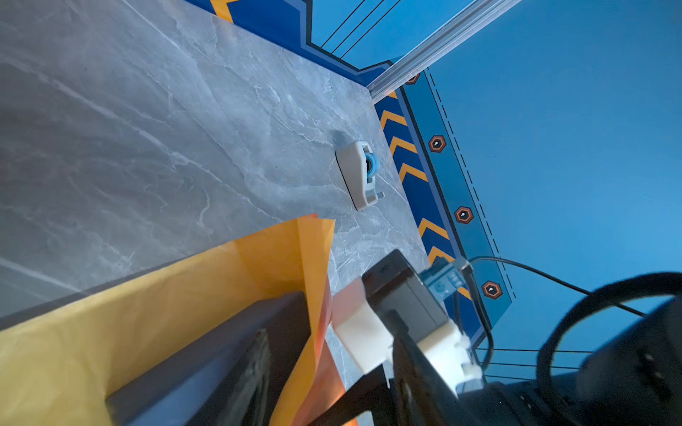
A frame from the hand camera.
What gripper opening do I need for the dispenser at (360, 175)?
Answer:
0.070 m
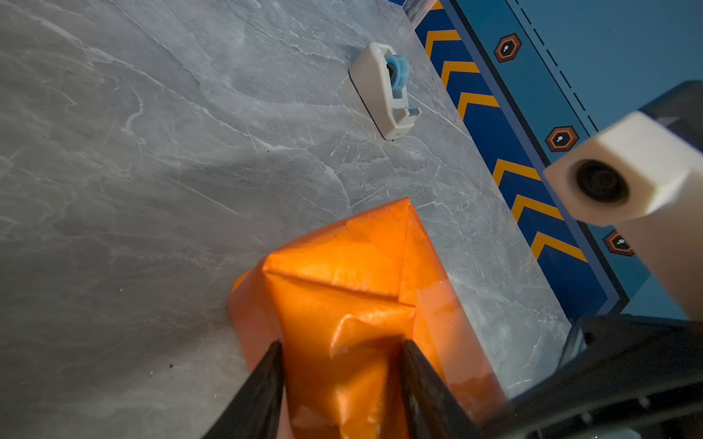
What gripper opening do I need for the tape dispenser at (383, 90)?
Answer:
0.067 m
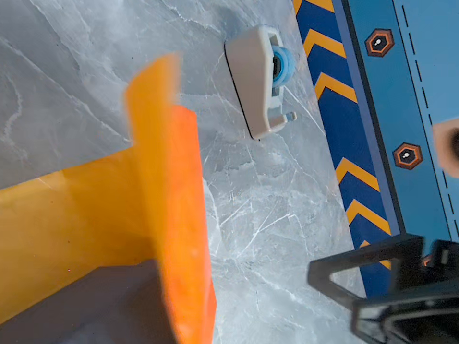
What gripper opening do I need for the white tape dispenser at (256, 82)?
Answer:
0.070 m
